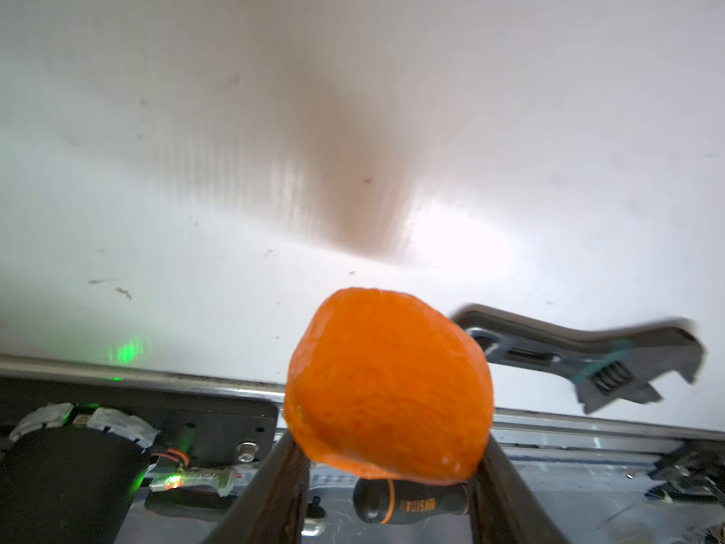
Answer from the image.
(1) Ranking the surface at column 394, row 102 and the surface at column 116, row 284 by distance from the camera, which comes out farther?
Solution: Ranking the surface at column 394, row 102 and the surface at column 116, row 284 by depth, the farther comes out as the surface at column 116, row 284.
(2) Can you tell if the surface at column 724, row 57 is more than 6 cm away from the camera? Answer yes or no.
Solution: yes
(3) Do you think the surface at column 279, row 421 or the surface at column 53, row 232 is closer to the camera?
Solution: Looking at the surface at column 279, row 421 and the surface at column 53, row 232, the camera sits closer to the surface at column 53, row 232.
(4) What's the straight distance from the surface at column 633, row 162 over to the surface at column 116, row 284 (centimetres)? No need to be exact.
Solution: The distance from the surface at column 633, row 162 to the surface at column 116, row 284 is 23 cm.
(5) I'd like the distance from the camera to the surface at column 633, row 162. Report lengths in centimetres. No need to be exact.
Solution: Seen from the camera, the surface at column 633, row 162 lies at a depth of 12 cm.
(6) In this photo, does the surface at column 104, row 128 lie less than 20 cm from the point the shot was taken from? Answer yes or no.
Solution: yes
